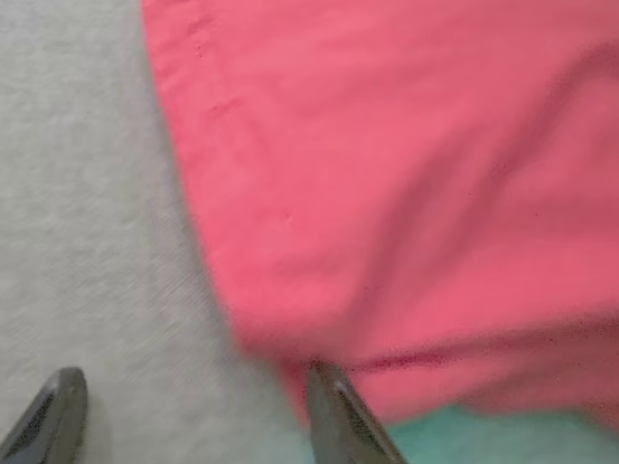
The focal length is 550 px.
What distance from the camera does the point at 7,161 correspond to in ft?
0.455

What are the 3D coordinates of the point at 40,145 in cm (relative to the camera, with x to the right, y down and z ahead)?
(-7.3, -2.5, 14.6)

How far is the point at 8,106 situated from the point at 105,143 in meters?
0.033

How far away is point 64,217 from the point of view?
0.426ft

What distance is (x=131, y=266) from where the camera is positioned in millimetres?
124

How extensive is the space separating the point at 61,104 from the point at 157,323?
84 millimetres

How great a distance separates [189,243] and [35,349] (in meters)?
0.046

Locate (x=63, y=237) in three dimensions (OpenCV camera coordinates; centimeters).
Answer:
(-5.8, 0.0, 12.5)

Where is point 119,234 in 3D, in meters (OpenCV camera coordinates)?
(-0.046, 0.000, 0.130)

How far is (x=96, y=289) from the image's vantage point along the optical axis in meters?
0.118

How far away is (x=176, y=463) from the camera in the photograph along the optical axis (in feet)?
0.311

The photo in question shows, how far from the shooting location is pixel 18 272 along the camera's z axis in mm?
115

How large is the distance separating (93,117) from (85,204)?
37mm

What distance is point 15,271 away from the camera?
0.115m

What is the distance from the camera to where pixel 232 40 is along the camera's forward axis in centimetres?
16.3

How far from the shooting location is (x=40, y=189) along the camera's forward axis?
0.441 ft
